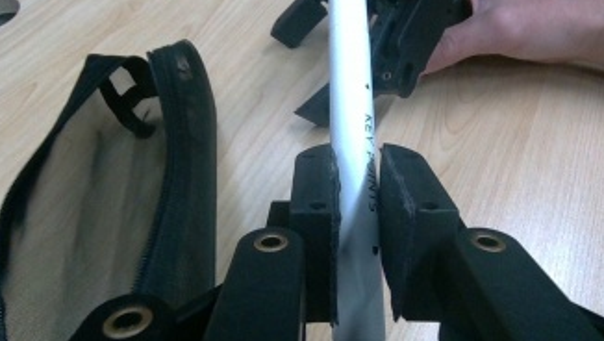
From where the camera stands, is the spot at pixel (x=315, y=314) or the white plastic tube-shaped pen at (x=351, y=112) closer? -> The spot at pixel (x=315, y=314).
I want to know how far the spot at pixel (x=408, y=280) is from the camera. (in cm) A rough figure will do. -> 8 cm.
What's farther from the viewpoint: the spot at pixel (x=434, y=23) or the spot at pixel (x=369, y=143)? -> The spot at pixel (x=434, y=23).
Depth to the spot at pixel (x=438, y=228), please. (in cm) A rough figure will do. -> 8 cm.
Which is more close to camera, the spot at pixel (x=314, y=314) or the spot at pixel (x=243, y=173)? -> The spot at pixel (x=314, y=314).
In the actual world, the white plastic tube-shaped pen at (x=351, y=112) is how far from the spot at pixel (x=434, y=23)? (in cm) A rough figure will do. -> 13 cm.
